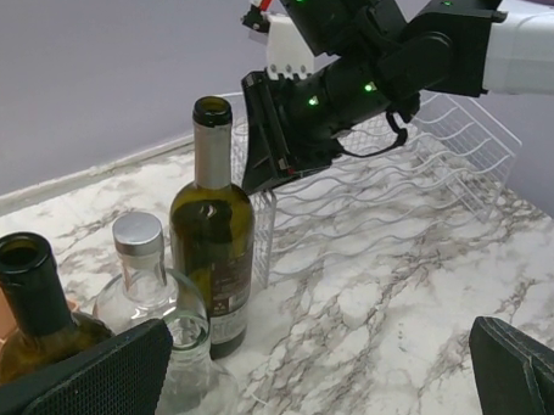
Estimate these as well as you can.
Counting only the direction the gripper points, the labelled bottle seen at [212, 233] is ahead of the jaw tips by 22.4 cm.
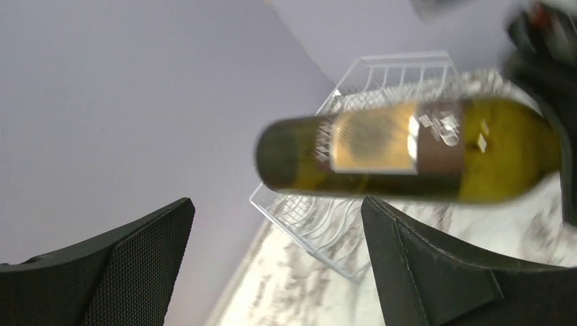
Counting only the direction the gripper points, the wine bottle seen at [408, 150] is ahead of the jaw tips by 4.5 cm.
